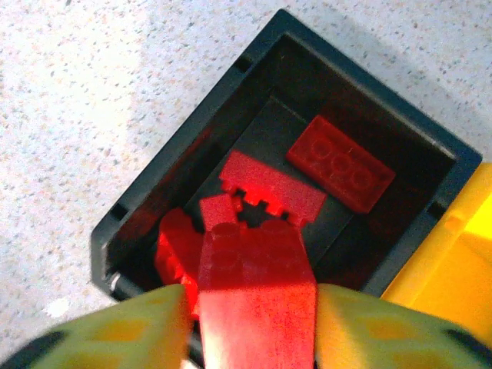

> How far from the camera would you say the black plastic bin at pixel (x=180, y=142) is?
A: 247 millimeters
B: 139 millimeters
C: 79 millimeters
B
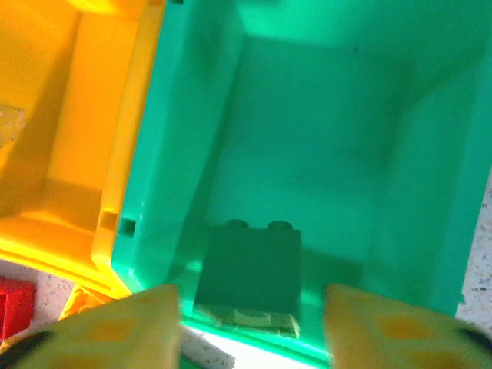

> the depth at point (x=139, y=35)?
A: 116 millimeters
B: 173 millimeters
A
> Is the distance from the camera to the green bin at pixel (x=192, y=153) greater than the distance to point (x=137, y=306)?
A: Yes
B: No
A
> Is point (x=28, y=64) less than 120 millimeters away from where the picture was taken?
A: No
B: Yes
A
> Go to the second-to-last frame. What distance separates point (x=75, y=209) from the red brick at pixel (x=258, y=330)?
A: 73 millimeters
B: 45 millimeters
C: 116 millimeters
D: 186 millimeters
D
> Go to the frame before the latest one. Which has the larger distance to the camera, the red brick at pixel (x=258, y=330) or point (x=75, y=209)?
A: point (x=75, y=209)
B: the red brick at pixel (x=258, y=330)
A
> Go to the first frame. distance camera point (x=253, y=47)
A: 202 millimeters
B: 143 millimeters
B
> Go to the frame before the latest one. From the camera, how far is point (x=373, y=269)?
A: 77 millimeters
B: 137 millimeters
B
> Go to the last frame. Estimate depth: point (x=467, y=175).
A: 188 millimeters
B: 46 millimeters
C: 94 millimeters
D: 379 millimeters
C
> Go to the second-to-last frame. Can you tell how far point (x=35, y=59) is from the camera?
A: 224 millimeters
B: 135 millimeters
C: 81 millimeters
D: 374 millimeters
A
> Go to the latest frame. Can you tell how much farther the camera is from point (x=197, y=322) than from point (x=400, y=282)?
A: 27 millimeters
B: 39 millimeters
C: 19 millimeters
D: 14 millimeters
B
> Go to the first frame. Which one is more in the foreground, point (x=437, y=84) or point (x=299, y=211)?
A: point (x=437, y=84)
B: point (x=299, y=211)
B
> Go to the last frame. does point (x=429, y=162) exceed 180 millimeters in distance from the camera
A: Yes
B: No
B
